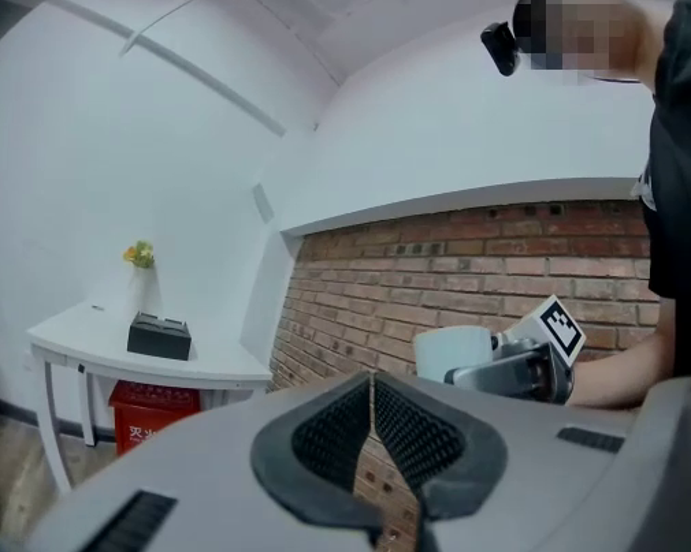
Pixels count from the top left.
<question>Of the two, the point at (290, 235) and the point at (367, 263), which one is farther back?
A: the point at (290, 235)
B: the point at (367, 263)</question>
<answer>A: the point at (290, 235)</answer>
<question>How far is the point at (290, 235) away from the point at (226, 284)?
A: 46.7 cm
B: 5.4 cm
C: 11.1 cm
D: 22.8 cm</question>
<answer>A: 46.7 cm</answer>
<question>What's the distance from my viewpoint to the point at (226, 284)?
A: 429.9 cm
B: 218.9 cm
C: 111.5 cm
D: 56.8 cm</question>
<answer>C: 111.5 cm</answer>
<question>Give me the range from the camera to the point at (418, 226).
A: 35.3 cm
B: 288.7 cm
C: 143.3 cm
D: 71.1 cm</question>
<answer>D: 71.1 cm</answer>
